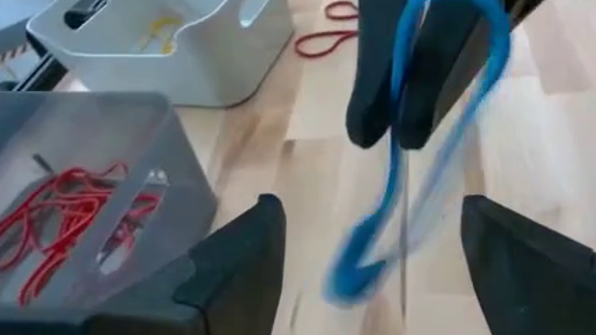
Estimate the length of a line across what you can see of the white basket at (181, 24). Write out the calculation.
True size ≈ 22.3 cm
Edge pixels: (28, 24), (291, 24)
Apparent size = 291 - 28 = 263 px
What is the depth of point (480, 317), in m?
0.208
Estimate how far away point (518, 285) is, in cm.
8.0
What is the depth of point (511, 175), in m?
0.257
